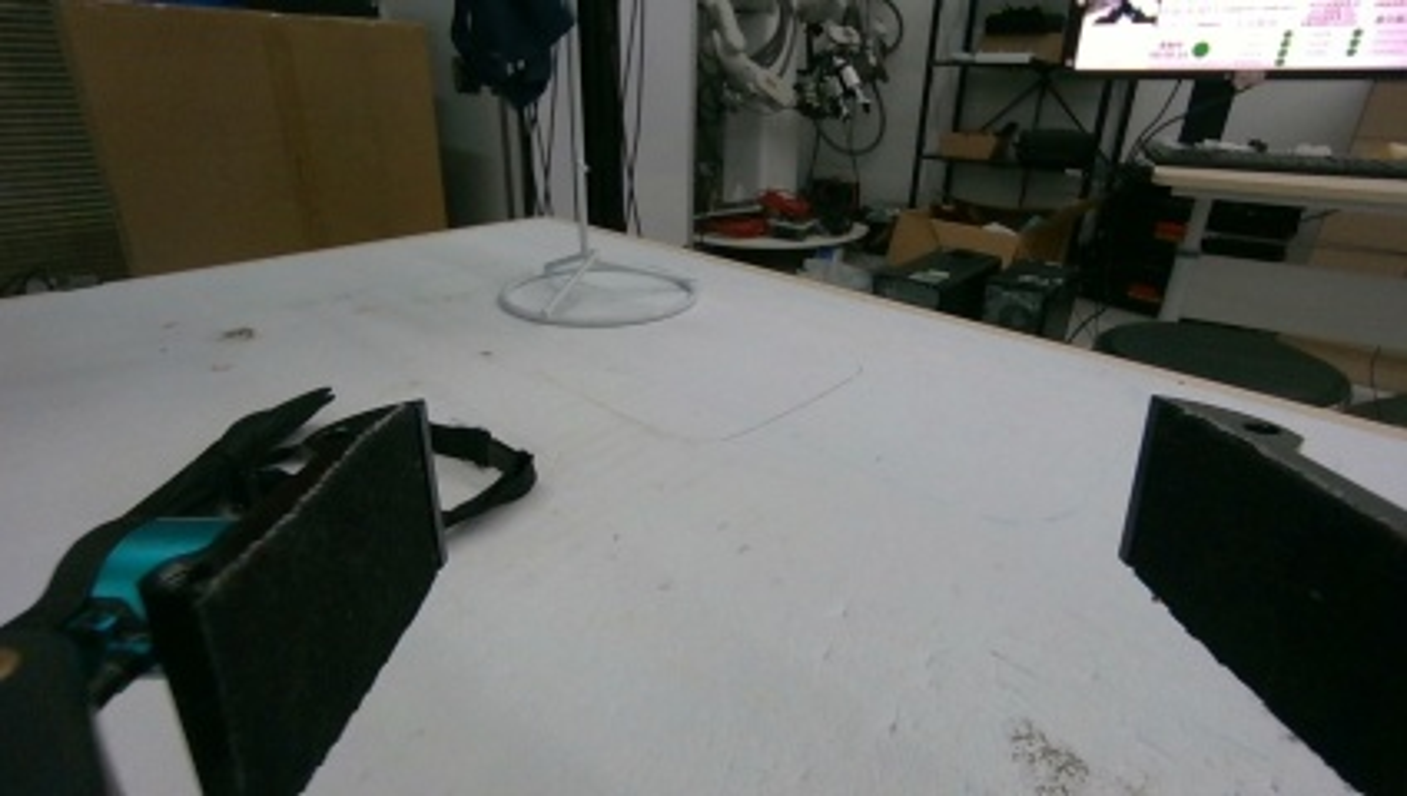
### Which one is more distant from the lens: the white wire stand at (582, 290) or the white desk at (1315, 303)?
The white desk

